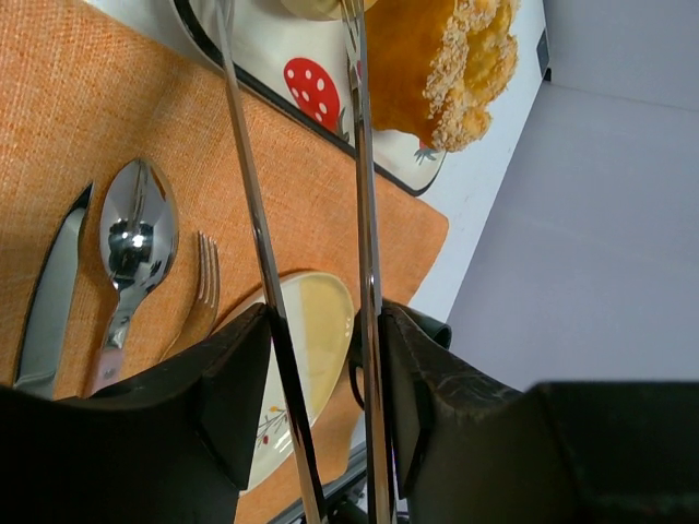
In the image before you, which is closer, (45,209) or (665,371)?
(45,209)

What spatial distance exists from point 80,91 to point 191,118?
0.053 metres

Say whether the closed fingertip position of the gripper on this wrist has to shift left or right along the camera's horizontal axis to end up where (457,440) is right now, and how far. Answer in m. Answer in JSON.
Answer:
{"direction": "right", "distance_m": 0.020}

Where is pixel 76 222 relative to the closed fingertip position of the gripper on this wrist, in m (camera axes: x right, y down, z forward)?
(-0.108, -0.036, 0.034)

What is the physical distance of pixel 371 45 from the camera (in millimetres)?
286

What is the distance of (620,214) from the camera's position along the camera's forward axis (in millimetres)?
736

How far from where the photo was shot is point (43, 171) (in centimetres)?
16.4

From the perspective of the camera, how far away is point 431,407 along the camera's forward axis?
0.233 feet

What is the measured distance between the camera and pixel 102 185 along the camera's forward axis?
0.618ft

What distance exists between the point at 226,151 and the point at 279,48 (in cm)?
6.8

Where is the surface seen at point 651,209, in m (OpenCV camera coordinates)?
(0.523, -0.096, 0.714)

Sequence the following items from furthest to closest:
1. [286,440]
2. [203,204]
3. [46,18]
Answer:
[286,440]
[203,204]
[46,18]

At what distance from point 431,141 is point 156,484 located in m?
0.280

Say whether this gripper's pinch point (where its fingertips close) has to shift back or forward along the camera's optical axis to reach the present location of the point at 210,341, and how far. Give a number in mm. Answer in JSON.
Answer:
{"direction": "back", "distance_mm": 42}

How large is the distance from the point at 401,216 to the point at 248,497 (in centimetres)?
30.2

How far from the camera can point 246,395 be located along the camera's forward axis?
0.383 ft

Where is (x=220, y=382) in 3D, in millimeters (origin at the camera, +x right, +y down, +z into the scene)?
(-26, 25, 92)

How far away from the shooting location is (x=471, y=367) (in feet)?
0.300

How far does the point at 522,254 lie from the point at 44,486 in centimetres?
85.4

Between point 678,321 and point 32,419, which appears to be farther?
point 678,321

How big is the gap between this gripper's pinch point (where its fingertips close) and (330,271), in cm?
22.0

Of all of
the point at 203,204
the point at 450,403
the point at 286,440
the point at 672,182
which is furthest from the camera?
the point at 672,182

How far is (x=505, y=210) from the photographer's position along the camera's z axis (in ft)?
2.719

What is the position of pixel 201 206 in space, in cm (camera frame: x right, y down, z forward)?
(-7.7, -3.3, 23.6)

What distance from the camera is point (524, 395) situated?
0.041 meters

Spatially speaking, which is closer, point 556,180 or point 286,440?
point 286,440

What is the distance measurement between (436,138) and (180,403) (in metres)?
0.266
